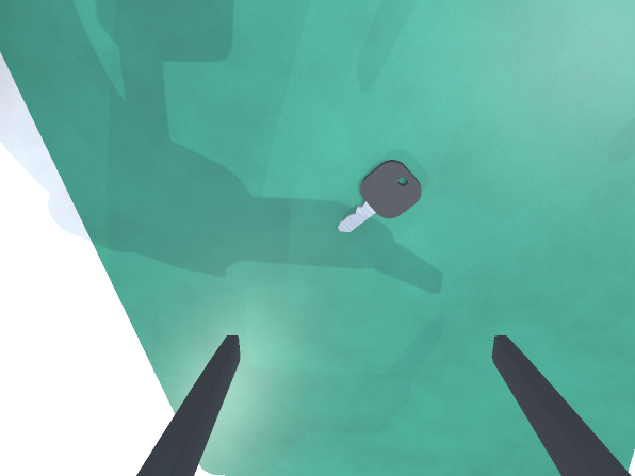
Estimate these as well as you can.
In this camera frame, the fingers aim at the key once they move up.
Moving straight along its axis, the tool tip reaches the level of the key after 3.4cm.
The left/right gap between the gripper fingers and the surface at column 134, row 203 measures 11.1cm left.
